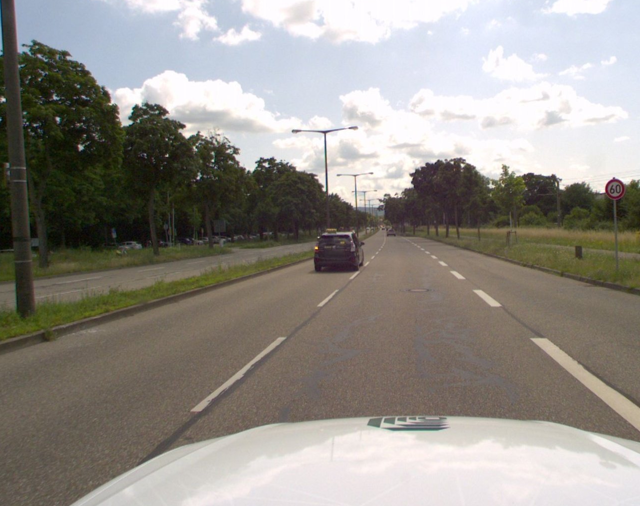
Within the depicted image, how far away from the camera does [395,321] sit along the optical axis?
8342 millimetres

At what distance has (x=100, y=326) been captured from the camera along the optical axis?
9.07 metres

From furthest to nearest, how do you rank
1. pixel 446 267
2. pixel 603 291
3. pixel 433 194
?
pixel 433 194 → pixel 446 267 → pixel 603 291

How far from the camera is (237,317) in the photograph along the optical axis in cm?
947

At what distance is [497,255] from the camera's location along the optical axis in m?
26.2

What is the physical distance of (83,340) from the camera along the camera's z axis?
7921mm

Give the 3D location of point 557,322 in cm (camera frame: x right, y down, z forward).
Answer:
(401, 117, 769)

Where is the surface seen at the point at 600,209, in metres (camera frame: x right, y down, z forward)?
(29.62, -4.49, 46.81)

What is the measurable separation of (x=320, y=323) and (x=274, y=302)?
9.69 ft

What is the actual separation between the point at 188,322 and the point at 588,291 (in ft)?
30.9

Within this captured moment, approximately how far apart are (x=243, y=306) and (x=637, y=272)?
418 inches

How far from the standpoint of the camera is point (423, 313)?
906 centimetres

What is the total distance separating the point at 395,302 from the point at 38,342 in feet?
20.6

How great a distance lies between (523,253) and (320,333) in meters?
17.8

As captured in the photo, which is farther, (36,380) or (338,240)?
(338,240)

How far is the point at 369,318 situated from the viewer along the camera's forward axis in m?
8.79

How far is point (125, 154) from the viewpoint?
37.2 m

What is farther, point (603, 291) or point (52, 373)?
point (603, 291)

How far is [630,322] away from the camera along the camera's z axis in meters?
7.52

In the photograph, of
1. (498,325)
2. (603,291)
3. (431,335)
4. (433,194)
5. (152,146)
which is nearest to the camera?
(431,335)

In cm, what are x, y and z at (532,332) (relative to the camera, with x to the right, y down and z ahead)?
(323, 120, 698)

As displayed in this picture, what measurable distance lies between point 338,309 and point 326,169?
106ft

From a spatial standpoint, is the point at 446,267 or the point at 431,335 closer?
the point at 431,335
